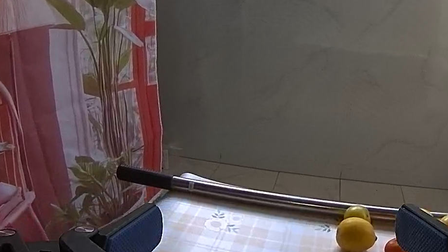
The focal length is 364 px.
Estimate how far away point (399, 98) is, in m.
1.53
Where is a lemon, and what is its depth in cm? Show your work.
Location: (354, 234)
Endpoints: (336, 241), (374, 228)
Size in the image = √((374 - 336)² + (241 - 228)²) = 40 px
True size ≈ 6.2 cm
Depth = focal length · true size / size in the image = 364 · 6.2 / 40 = 56.4 cm
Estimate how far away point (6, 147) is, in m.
0.58
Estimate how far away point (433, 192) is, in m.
1.63
